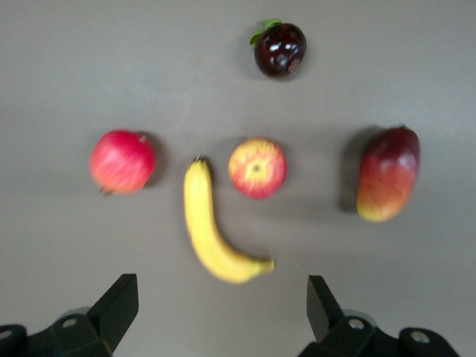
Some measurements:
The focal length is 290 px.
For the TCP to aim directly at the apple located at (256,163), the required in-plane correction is 1.1 inches right and 2.7 inches up.
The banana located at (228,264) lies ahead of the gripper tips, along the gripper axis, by 8.9 inches.
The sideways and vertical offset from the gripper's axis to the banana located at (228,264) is 0.2 inches left and 2.8 inches down.
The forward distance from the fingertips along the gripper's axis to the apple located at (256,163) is 7.0 inches.
